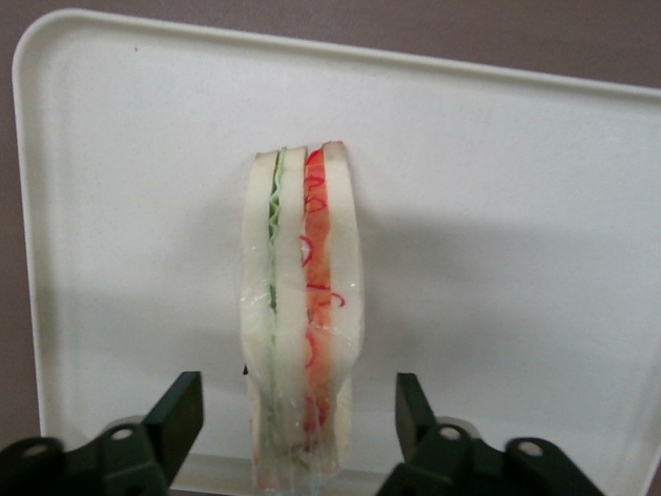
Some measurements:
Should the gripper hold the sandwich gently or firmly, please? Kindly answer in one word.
Gently
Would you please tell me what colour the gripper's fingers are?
The gripper's fingers are black.
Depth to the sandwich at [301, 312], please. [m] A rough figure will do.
0.15
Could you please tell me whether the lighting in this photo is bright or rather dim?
The lighting is rather dim, with soft shadows across the scene.
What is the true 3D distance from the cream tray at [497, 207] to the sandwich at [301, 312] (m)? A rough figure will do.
0.13
